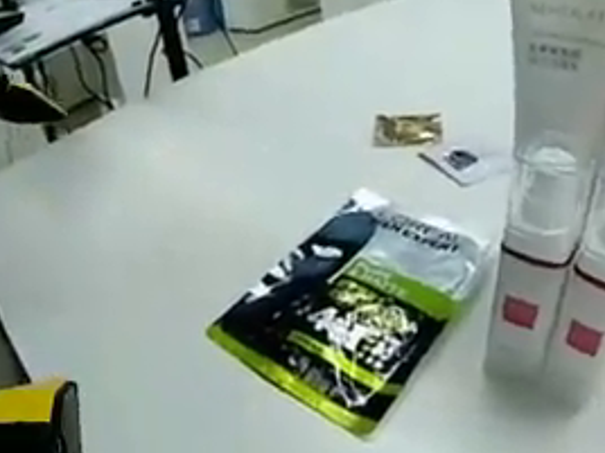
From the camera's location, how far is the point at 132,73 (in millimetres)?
2010

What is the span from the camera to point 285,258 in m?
0.314

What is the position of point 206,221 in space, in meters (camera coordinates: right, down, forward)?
(-0.074, -0.003, 0.365)

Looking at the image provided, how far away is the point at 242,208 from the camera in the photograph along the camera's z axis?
0.375 metres

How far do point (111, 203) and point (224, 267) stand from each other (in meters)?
0.159

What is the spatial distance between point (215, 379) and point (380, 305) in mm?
100

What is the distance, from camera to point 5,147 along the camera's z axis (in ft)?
5.502

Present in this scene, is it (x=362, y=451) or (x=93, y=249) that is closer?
(x=362, y=451)

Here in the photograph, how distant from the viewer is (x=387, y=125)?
45.1 cm

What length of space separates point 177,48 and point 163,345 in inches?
27.92

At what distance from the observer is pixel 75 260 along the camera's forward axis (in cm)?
35.0

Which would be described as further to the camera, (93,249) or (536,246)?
(93,249)

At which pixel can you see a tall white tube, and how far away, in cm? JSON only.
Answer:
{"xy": [576, 50], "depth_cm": 16.0}

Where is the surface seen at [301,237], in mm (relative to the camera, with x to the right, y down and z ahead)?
(-1, 8, 332)

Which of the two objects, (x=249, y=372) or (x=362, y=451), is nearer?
(x=362, y=451)

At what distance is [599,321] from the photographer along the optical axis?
0.153 meters

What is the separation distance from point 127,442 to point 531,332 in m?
0.201

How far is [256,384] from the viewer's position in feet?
0.788
